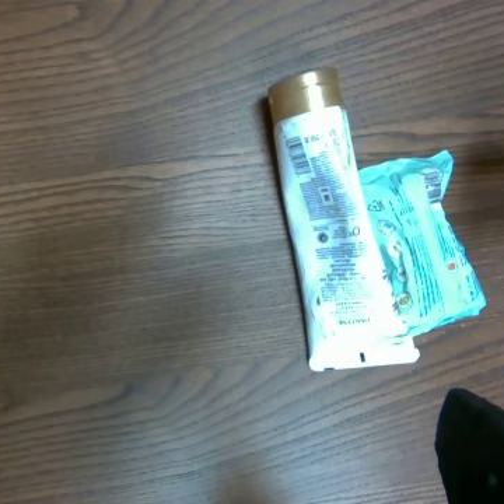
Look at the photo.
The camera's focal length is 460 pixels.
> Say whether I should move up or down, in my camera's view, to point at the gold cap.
That's a move up.
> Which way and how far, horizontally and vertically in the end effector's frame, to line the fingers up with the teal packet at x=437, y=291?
It's 176 mm right and 93 mm down.
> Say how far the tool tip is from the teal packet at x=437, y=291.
Around 286 mm, I'd say.
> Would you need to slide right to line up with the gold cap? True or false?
True
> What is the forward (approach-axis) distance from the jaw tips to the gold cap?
240 mm from the fingertips.
